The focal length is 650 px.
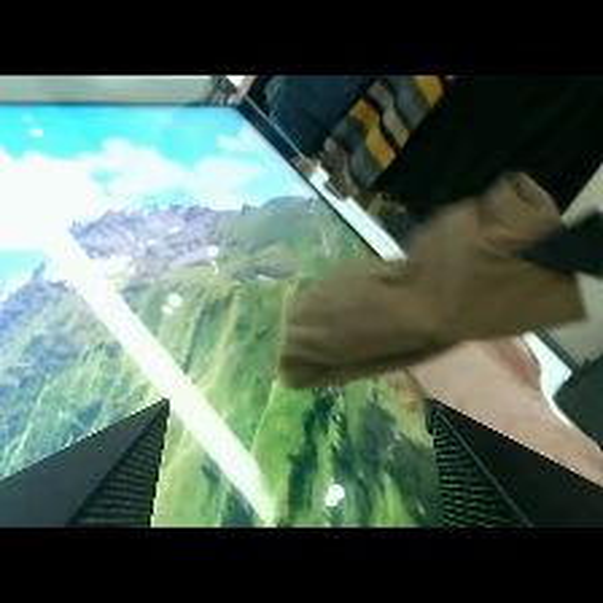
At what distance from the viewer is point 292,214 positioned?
104.3 centimetres

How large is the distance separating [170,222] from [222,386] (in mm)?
272

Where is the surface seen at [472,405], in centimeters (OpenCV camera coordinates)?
(25.4, 12.5, 86.3)

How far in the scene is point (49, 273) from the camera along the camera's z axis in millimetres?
707

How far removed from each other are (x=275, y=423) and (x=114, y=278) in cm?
25.1

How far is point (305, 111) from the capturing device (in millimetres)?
1163

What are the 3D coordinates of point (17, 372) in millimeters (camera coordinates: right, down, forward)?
(-247, 57, 602)

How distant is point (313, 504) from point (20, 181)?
51.8 centimetres

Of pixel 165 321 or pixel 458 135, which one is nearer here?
pixel 165 321

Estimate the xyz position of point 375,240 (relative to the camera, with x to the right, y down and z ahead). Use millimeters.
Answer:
(158, -121, 1098)

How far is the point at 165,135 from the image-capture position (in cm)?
102.9

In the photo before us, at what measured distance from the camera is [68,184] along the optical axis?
2.717 feet

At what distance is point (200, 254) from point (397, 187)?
0.485 meters

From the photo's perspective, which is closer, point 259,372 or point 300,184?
point 259,372

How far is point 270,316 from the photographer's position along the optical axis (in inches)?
33.28

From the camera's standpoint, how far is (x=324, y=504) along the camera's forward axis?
67.3cm

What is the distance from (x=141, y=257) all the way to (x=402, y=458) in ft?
1.322

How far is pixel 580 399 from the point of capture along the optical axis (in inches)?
71.21

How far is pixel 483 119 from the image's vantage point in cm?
108.7

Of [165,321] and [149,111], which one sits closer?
[165,321]

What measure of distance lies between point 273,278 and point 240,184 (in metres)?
0.209
